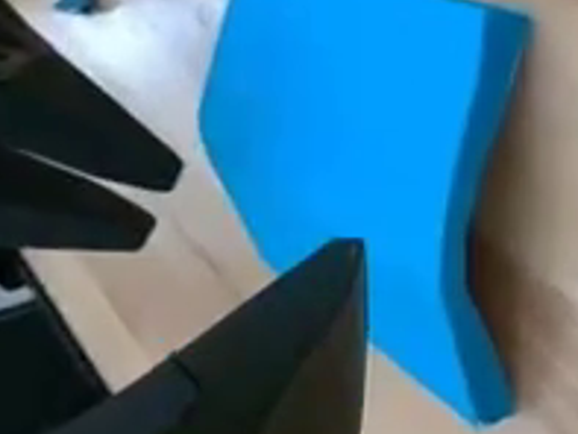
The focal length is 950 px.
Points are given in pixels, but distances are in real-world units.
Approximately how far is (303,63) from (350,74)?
0.015m

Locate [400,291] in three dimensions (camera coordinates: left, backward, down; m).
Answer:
(-0.019, -0.158, 0.012)

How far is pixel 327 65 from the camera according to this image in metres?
0.166

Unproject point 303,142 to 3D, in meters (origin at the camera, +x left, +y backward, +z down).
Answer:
(-0.003, -0.176, -0.014)

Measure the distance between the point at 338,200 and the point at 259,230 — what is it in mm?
32

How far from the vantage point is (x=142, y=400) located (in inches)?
2.80

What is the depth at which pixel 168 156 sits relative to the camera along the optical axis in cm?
19.3

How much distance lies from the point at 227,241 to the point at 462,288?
10.5cm

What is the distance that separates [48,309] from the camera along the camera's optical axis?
0.418m

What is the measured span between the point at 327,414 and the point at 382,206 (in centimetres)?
7.4

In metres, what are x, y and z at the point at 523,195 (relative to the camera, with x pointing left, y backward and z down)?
(-0.037, -0.145, -0.003)

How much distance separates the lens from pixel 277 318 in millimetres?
85

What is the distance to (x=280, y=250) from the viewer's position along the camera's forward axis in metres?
0.191

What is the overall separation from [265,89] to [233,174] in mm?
24

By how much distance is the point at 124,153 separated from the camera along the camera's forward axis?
0.190m

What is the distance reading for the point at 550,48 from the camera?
0.431ft

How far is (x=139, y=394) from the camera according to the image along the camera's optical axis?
0.237ft
